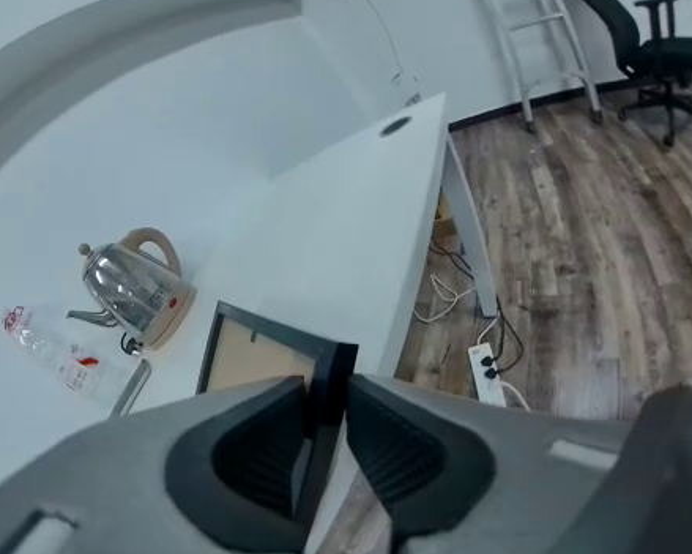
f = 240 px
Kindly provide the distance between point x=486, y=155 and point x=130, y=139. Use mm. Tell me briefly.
In the real scene, point x=486, y=155 and point x=130, y=139 are separated by 1784 mm, point to point.
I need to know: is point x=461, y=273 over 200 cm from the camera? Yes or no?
No.
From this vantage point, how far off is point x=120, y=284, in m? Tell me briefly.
The camera is separated from point x=120, y=284 by 0.32 m.
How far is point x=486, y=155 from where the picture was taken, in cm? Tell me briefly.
The camera sees point x=486, y=155 at a depth of 133 cm.
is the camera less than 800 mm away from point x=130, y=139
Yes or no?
Yes.
